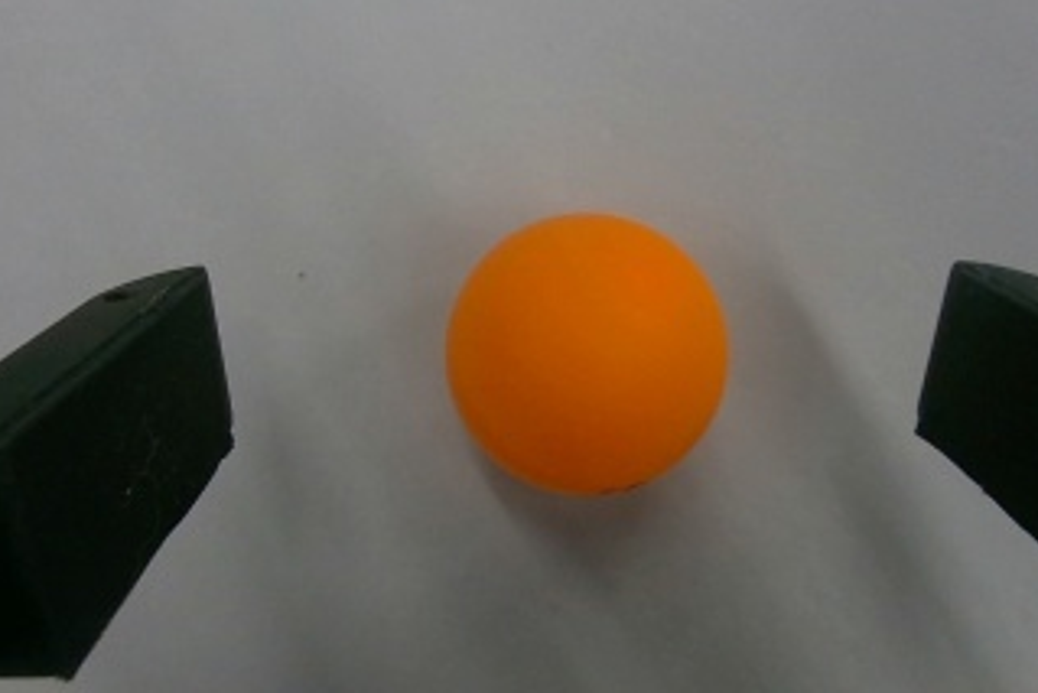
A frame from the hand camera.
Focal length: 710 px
Give your best guess for how wide the orange ball is.
(A) 1.9cm
(B) 3.8cm
(C) 14.8cm
(D) 7.5cm
=> B
What is the distance between the camera and the orange ball?
(A) 18.7cm
(B) 8.8cm
=> B
